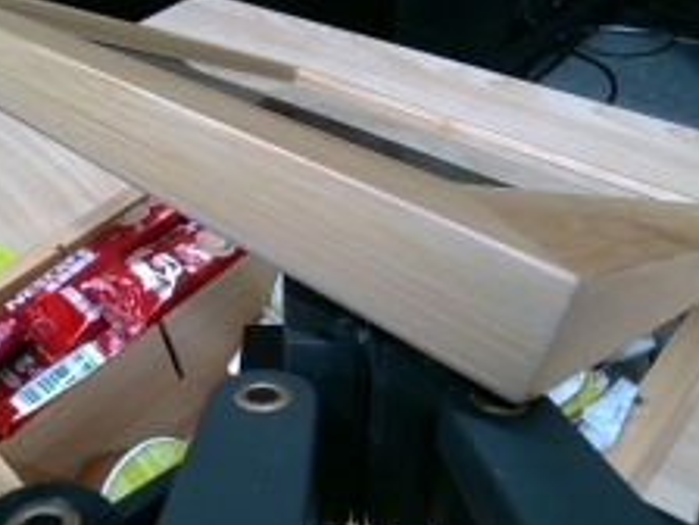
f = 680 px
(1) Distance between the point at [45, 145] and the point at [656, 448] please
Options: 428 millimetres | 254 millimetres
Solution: 428 millimetres
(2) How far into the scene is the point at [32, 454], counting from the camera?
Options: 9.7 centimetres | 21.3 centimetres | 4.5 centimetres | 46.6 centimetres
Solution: 21.3 centimetres
